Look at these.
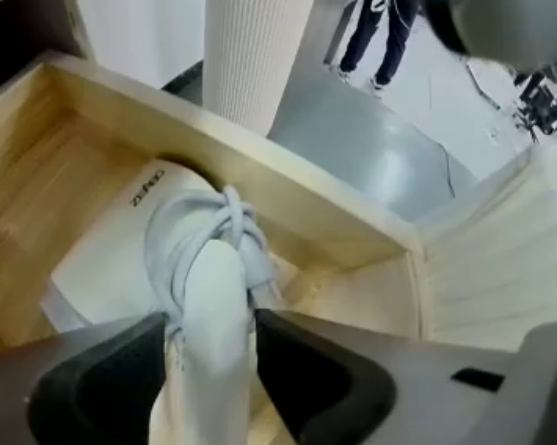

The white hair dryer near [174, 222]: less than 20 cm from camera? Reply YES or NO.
YES
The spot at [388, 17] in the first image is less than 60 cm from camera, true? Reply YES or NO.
NO
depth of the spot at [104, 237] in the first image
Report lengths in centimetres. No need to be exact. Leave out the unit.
9
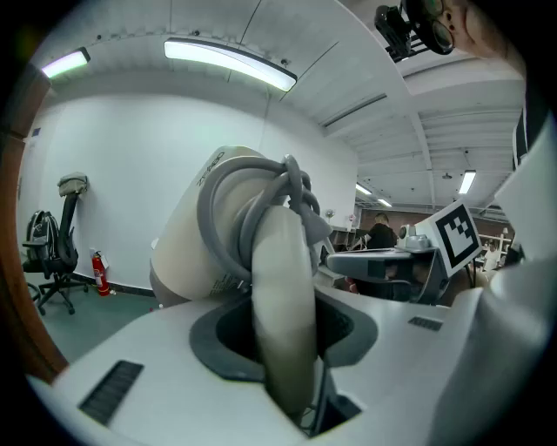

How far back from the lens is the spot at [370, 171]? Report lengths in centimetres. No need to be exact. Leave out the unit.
275
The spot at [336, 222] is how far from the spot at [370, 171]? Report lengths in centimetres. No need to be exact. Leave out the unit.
192
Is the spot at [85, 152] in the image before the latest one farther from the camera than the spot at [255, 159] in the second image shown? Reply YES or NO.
YES
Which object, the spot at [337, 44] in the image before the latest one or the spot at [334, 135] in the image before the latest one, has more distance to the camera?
spot at [337, 44] in the image before the latest one
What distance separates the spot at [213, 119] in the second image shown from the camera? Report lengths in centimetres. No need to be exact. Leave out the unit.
109
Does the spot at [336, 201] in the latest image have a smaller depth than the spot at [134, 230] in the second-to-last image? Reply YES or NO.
NO
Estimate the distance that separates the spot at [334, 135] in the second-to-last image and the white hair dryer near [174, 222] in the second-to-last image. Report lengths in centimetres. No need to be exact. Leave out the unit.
114
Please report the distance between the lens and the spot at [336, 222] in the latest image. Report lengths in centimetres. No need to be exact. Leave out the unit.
206
